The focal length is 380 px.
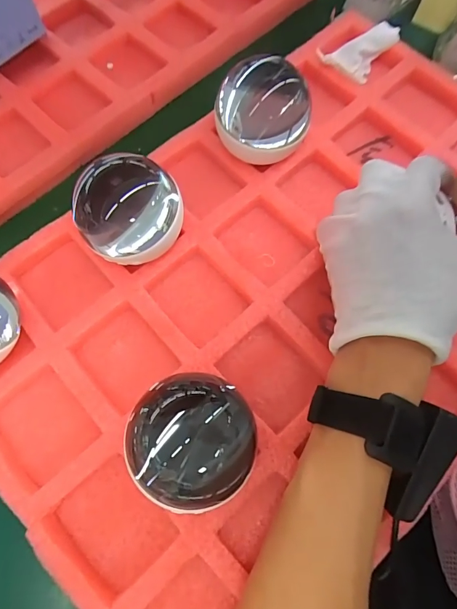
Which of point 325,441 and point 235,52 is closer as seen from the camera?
point 325,441

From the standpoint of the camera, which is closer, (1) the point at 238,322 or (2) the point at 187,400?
(2) the point at 187,400

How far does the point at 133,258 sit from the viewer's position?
0.902 ft

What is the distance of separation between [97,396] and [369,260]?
0.199m

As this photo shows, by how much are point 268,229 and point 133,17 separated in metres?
0.269

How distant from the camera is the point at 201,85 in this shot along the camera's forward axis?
1.333ft

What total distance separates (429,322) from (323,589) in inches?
5.74

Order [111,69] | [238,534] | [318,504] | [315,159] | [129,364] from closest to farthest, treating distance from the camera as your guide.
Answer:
1. [318,504]
2. [238,534]
3. [129,364]
4. [315,159]
5. [111,69]

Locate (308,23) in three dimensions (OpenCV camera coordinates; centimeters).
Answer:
(9.7, -34.2, 46.5)

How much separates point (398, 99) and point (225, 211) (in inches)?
8.23

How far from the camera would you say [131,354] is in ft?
0.939

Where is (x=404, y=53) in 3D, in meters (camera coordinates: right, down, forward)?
(0.169, -0.242, 0.368)

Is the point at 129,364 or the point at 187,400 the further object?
the point at 129,364

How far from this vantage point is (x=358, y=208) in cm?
24.9

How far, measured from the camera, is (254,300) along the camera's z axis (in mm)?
288

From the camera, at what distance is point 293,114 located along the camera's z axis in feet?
1.020

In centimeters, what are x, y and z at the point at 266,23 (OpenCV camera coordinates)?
(4.2, -31.0, 42.2)

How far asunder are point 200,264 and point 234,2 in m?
0.310

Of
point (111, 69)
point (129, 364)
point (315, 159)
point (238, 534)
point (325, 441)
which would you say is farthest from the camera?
point (111, 69)

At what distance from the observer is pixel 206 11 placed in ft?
1.320

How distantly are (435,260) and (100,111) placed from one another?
31.7 centimetres

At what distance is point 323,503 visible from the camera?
0.633ft

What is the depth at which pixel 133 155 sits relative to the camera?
266 mm
